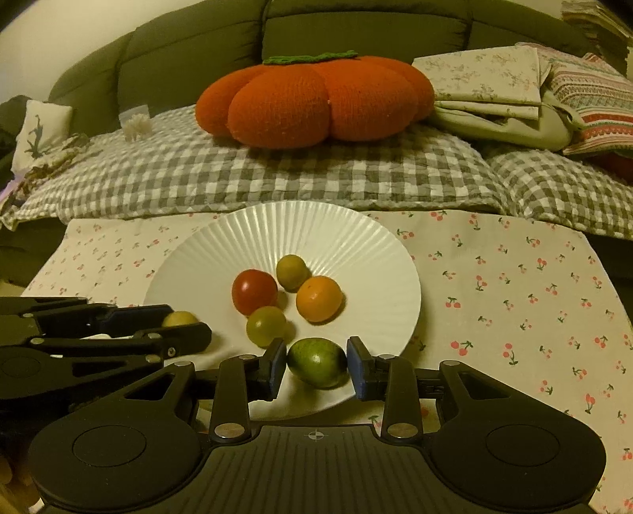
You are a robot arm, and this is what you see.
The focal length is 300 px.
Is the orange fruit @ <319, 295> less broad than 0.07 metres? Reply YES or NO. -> YES
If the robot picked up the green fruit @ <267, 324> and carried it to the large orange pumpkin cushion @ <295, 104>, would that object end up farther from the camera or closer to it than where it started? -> Farther
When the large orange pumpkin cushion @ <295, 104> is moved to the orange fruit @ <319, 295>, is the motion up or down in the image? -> Down
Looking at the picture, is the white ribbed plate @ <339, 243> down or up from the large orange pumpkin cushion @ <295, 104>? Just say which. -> Down
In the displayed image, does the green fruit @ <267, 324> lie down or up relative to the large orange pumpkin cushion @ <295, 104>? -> Down
